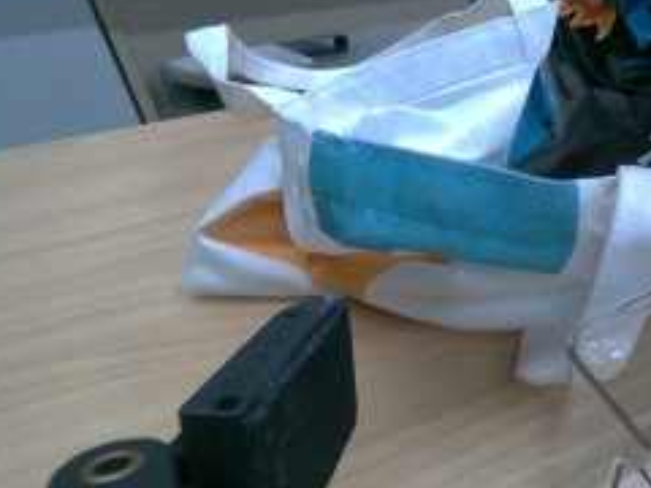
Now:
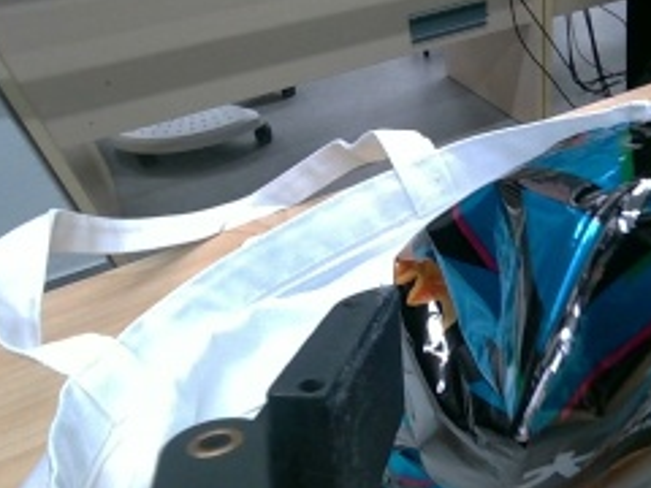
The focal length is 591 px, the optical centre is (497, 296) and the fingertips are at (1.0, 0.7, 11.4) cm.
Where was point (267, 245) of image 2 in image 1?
[406, 60]
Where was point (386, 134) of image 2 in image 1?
out of view
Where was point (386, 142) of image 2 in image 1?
out of view
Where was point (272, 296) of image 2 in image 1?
[406, 105]
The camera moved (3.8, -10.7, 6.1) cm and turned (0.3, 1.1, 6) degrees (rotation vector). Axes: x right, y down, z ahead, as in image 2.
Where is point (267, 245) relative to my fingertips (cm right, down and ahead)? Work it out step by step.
Same point in image 1: (406, 60)
Lens distortion: small
Without the rotation = (406, 60) rotated by (-0.3, -1.1, -6) degrees = (370, 74)
Shift in y = 74 - 245 = -171 px
Pixels from centre = 74 - 296 = -222 px
Depth = (focal length · move down - pixels from centre · move ahead) / shift = (591 · (-10.7) - (-222) · 6.1) / (-171) = (-6323.7 - (-1354.2)) / (-171) = -4969.5 / (-171) = 29.1 cm
Right of the camera = (x - centre x) · depth / focal length = (267 - 497) · 29.1 / 591 = -11.3 cm
Down from the camera = (y - centre y) · depth / focal length = (245 - 296) · 29.1 / 591 = -2.5 cm
From the fingertips = (right, down, depth) - fingertips = (-11.3, -2.5, 29.1) - (1.0, 0.7, 11.4) = (-12.3, -3.2, 17.7) cm
If I closed now, would that point be between the fingertips? no
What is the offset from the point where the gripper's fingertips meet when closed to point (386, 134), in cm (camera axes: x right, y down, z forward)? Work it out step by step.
Same point in image 1: out of view, so can't triangulate
Depth by eye ≈ 31.8 cm
Right of the camera = (x - centre x) · depth / focal length = (386 - 497) · 31.8 / 591 = -6.0 cm
Down from the camera = (y - centre y) · depth / focal length = (134 - 296) · 31.8 / 591 = -8.7 cm
From the fingertips = (right, down, depth) - fingertips = (-6.0, -8.7, 31.8) - (1.0, 0.7, 11.4) = (-7.0, -9.4, 20.4) cm
If I closed now, would that point be between the fingertips? no
